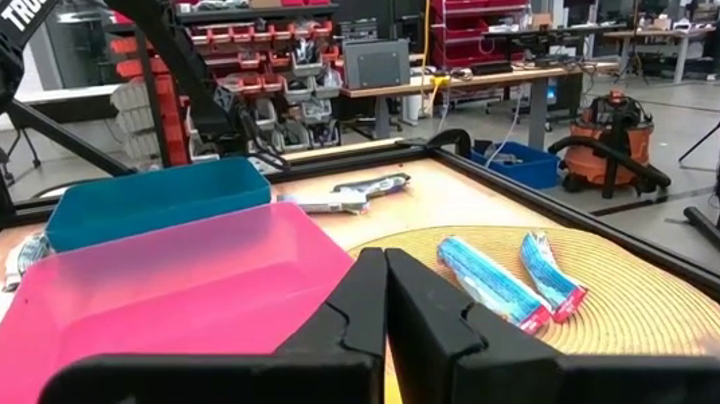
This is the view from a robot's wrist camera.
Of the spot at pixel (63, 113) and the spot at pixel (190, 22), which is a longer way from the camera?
the spot at pixel (63, 113)
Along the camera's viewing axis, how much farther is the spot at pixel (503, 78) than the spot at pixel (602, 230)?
225 cm
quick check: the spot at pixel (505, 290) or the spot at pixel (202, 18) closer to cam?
the spot at pixel (505, 290)
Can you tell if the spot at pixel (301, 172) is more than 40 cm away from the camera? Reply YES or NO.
YES
